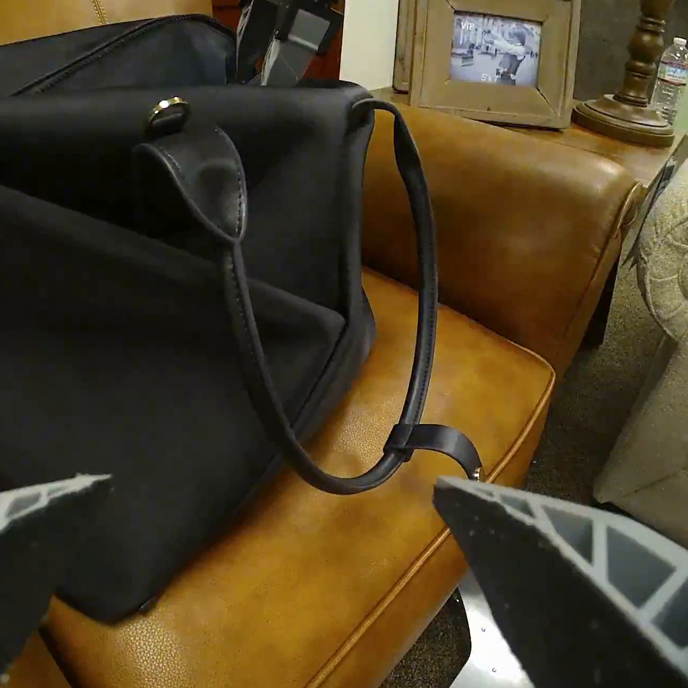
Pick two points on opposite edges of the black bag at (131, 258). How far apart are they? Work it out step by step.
Real span ≈ 33.0 cm
Edge pixels: (43, 38), (235, 518)
Span in pixels = √((235 - 43)² + (518 - 38)²) = 517 px
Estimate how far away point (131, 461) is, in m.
0.273
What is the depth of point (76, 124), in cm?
20.4
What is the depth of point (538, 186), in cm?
54.5
